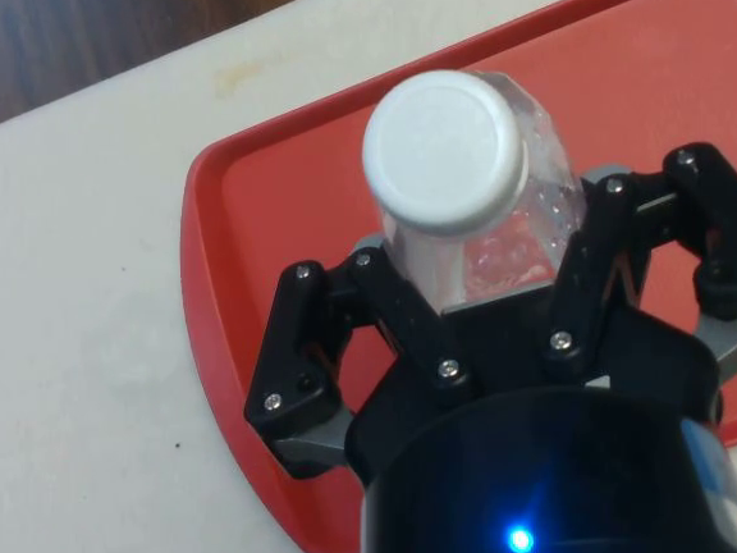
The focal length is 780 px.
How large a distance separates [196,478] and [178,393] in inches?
2.07

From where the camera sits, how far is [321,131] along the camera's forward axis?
48.1 centimetres

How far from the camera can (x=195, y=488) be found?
0.476 meters

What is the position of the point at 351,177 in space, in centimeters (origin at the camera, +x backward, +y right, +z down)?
(-47.4, -1.0, -6.0)

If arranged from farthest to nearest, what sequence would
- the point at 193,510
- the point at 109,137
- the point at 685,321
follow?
1. the point at 109,137
2. the point at 193,510
3. the point at 685,321

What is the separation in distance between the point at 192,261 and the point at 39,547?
208 mm

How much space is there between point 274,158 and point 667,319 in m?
0.250

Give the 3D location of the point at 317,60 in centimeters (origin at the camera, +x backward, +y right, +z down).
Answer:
(-48.8, -3.1, -13.4)

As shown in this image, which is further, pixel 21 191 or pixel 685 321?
pixel 21 191

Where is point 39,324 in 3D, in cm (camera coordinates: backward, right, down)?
(-50.8, -21.1, 3.1)

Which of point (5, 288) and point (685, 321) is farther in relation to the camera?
point (5, 288)

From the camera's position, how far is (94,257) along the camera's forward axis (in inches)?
19.90

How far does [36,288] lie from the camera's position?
0.511 m

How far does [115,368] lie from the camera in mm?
495

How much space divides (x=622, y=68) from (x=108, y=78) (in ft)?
1.114

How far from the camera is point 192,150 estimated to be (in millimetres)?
499

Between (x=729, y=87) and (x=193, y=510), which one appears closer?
(x=729, y=87)

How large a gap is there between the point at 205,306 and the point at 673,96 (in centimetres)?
29.3

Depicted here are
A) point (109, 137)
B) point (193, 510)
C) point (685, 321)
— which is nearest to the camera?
point (685, 321)

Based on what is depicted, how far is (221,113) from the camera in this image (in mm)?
498

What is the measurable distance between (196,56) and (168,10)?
0.064 m

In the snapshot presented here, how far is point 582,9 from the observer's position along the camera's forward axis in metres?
0.452

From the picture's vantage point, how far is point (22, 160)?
523 mm
